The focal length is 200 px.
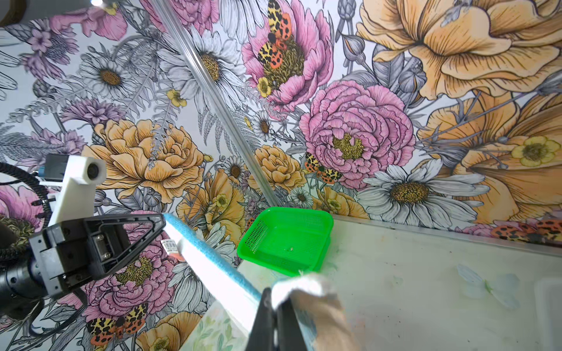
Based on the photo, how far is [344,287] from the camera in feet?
1.995

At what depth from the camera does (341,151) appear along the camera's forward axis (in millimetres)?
660

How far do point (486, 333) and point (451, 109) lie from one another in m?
0.450

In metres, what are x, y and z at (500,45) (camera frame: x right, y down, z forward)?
(0.385, -0.226, 0.340)

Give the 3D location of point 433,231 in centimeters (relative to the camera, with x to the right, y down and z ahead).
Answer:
(50.3, 13.7, 62.6)

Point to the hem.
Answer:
(212, 266)

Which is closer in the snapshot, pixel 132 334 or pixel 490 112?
pixel 490 112

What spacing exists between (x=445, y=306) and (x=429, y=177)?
301 mm

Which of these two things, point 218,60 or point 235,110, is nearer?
point 218,60

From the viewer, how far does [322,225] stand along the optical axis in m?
0.773

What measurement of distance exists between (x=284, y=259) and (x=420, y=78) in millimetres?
672

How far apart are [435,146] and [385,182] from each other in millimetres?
170

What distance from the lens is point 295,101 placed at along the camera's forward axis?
644 millimetres

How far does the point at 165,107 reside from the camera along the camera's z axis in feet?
2.315

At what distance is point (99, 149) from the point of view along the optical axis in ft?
1.914

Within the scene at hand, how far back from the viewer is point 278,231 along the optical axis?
36.46 inches

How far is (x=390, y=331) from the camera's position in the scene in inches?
19.05

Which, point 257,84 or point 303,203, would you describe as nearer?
point 257,84
